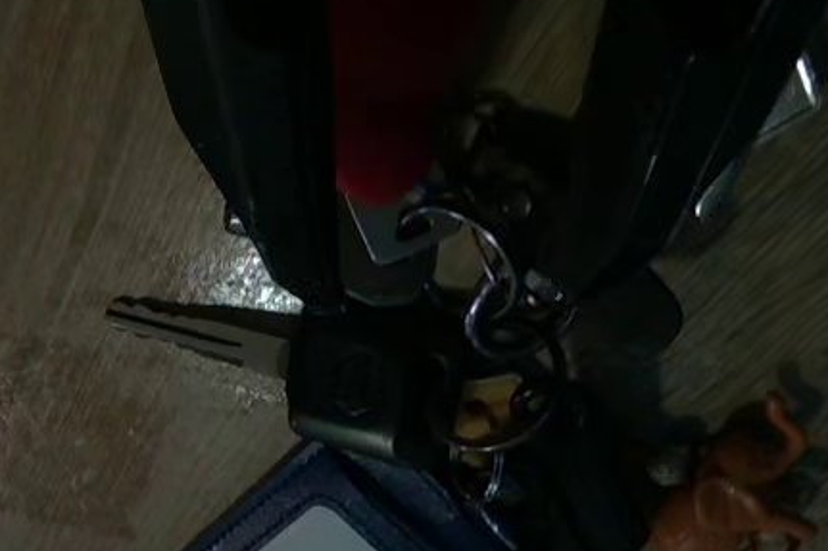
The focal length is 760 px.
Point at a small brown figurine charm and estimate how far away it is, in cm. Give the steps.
Position in the image: (709, 525)
Edge pixels: (698, 459), (812, 537)
Apparent size = √((812 - 698)² + (537 - 459)²) = 138 px
Physical size ≈ 2.3 cm
Depth = focal length × physical size / apparent size = 760 × 2.3 / 138 = 12.7 cm
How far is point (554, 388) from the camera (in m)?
0.132
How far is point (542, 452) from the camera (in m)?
0.138
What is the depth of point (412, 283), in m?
0.133
